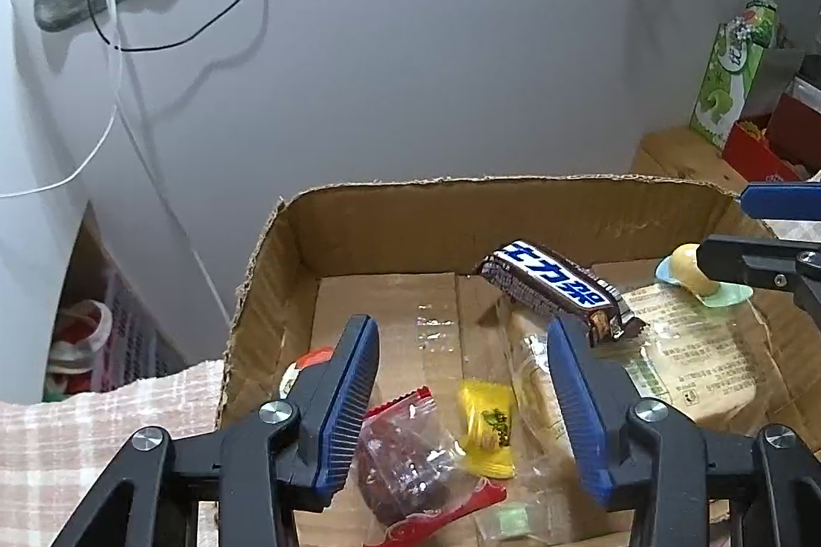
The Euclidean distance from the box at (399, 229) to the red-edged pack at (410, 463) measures 12.6 centimetres.
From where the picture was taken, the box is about 23.7 centimetres away.
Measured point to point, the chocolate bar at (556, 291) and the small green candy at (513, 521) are 9.9 centimetres apart.
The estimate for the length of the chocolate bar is 7.5 centimetres.
